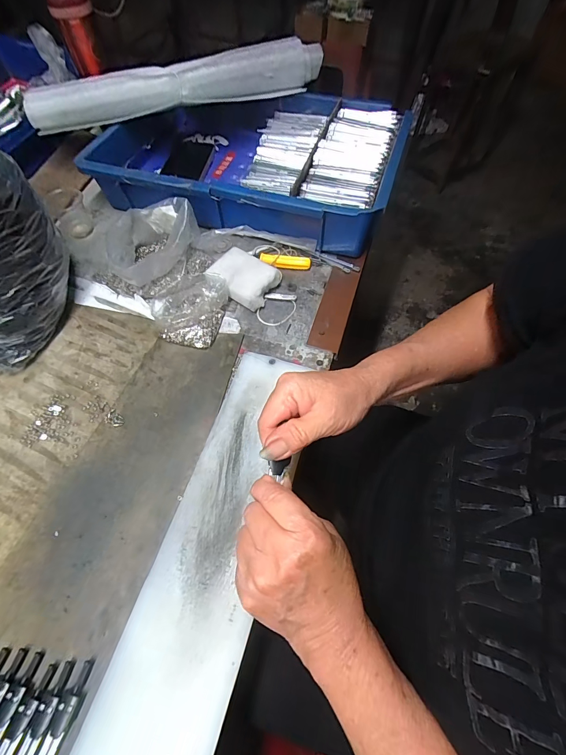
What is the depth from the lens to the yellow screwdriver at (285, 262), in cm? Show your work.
Edge pixels: (259, 259), (311, 264)
True span across the view ≈ 7.1 cm
Apparent span = √((311 - 259)² + (264 - 259)²) = 52 px
Focal length ≈ 340 px
Depth = focal length · true span / apparent span = 340 · 7.1 / 52 = 46.4 cm
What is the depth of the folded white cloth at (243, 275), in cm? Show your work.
Edge pixels: (210, 265), (263, 305)
True span across the view ≈ 8.6 cm
Apparent span = √((263 - 210)² + (305 - 265)²) = 66 px
Depth = focal length · true span / apparent span = 340 · 8.6 / 66 = 44.3 cm
